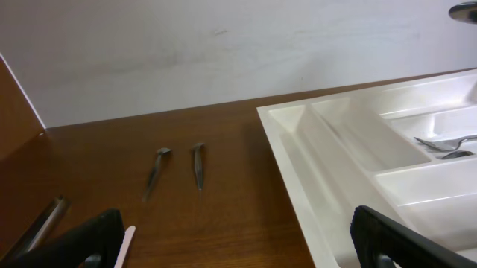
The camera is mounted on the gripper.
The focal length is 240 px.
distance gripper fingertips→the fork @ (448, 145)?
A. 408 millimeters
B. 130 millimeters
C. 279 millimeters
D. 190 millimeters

A. 408 millimeters

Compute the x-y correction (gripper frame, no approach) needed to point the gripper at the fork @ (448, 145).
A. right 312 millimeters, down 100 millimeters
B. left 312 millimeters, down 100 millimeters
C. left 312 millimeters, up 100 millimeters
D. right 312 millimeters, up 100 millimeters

A. right 312 millimeters, down 100 millimeters

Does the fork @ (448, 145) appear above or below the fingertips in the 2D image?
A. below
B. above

B. above

